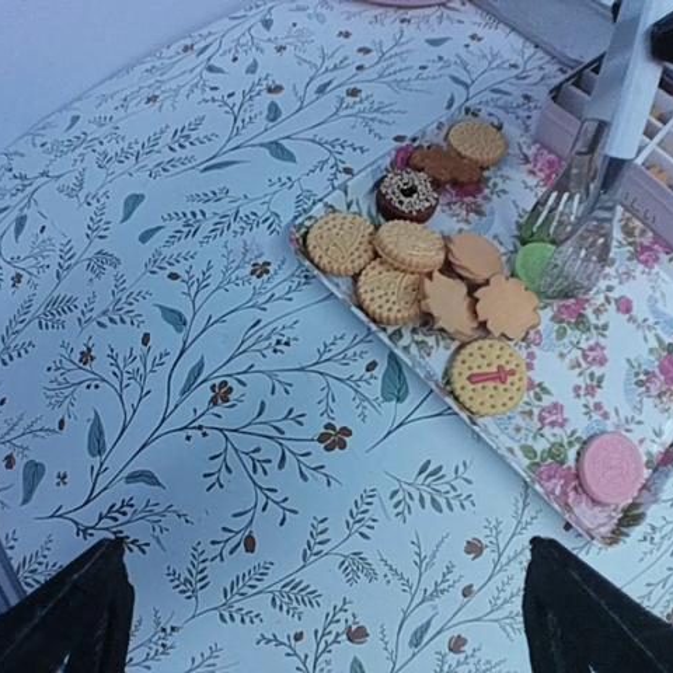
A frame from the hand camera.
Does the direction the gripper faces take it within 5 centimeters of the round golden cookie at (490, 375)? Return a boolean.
False

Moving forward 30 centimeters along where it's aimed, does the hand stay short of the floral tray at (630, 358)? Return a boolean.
False

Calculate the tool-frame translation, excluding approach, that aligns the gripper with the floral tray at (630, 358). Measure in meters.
0.203 meters right / 0.049 meters down

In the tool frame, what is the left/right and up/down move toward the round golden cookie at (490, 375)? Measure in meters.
0.097 meters right / 0.055 meters down

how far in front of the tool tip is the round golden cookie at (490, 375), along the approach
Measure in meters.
About 0.174 meters

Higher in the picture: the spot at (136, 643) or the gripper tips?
The gripper tips

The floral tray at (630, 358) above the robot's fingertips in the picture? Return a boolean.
True

